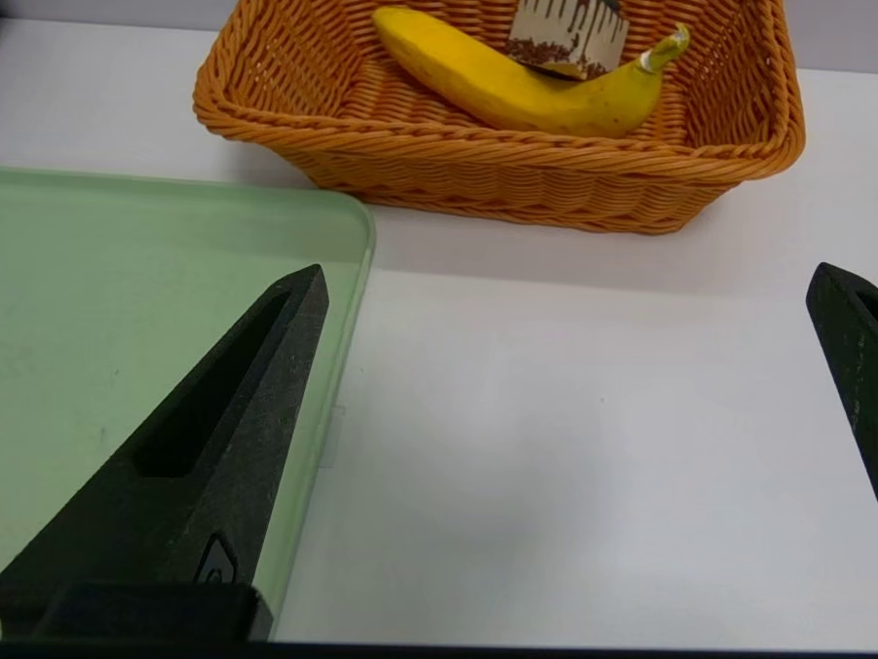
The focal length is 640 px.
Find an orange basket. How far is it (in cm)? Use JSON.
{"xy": [304, 92], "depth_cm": 38.2}
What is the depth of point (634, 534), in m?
0.275
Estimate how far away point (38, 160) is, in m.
0.399
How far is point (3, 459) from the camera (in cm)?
28.7
